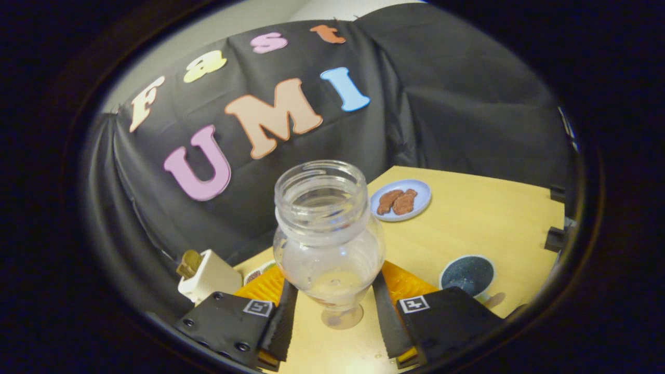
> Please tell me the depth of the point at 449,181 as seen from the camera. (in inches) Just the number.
20.3
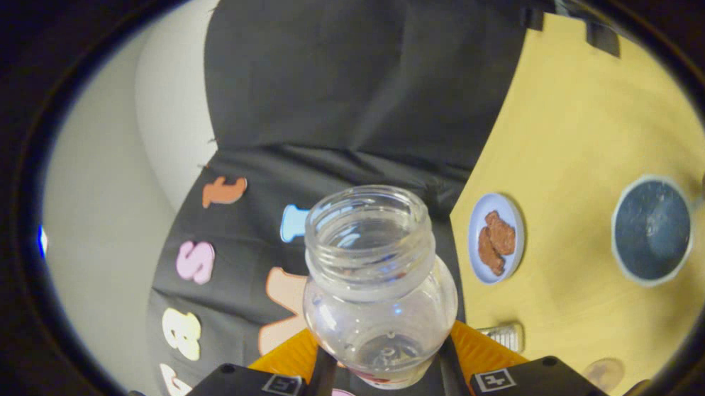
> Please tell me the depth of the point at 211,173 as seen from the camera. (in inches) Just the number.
50.6
